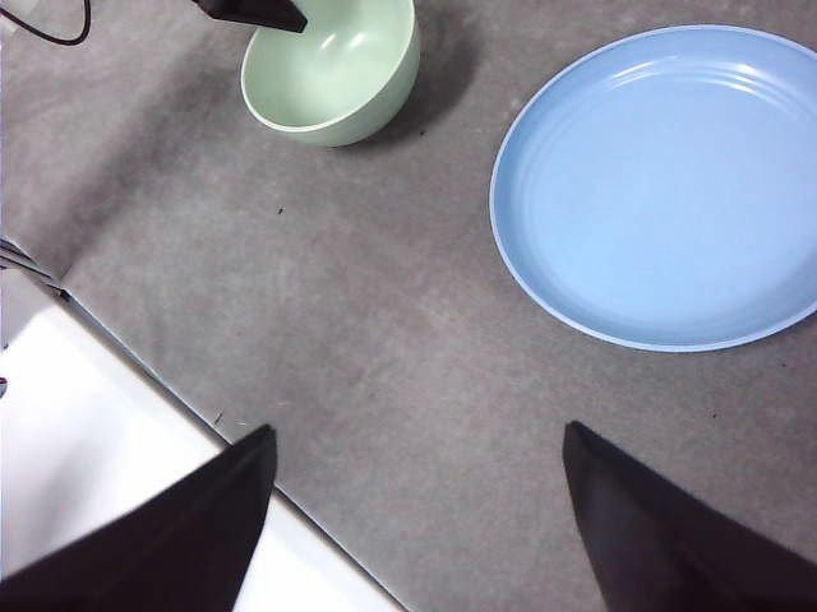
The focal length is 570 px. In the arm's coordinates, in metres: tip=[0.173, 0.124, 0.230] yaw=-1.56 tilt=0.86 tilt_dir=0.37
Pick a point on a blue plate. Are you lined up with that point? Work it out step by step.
Blue plate: pixel (654, 184)
Where the gripper would land if lowered vertically: (568, 515)
Error right in the image ≈ 0.069 m
Error up in the image ≈ 0.184 m
Image right, in the arm's axes = (cos(yaw), sin(yaw)) = (cos(-1.56), sin(-1.56)) = (0.011, -1.000)
Image up, in the arm's axes = (-sin(yaw), cos(yaw)) = (1.000, 0.011)
Move = error right * image right + error up * image up = 0.069 * (0.011, -1.000) + 0.184 * (1.000, 0.011) = (0.185, -0.067) m
Goal = tip + move = (0.173, 0.124) + (0.185, -0.067) = (0.358, 0.057) m
Length of the move = sqrt(0.185^2 + (-0.067)^2) = 0.197 m
Lined up (within 0.02 m)? 0.197 >= 0.02, so no
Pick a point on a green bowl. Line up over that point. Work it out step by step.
Green bowl: pixel (327, 83)
Where the gripper would land if lowered vertically: (568, 515)
Error right in the image ≈ -0.155 m
Error up in the image ≈ 0.328 m
Image right, in the arm's axes = (cos(yaw), sin(yaw)) = (cos(-1.56), sin(-1.56)) = (0.011, -1.000)
Image up, in the arm's axes = (-sin(yaw), cos(yaw)) = (1.000, 0.011)
Move = error right * image right + error up * image up = -0.155 * (0.011, -1.000) + 0.328 * (1.000, 0.011) = (0.326, 0.159) m
Goal = tip + move = (0.173, 0.124) + (0.326, 0.159) = (0.499, 0.283) m
Length of the move = sqrt(0.326^2 + 0.159^2) = 0.363 m
Lined up before the move (within 0.02 m)? 0.363 >= 0.02, so no
